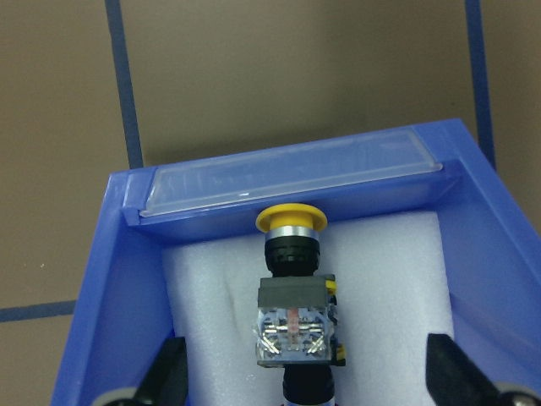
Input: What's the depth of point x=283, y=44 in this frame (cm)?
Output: Around 27 cm
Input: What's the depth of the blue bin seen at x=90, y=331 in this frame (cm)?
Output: Around 16 cm
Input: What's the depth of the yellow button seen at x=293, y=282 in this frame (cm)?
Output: Around 19 cm
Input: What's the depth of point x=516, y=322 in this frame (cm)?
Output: Around 17 cm
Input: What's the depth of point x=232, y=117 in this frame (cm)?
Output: Around 27 cm
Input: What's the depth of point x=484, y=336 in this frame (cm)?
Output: Around 20 cm
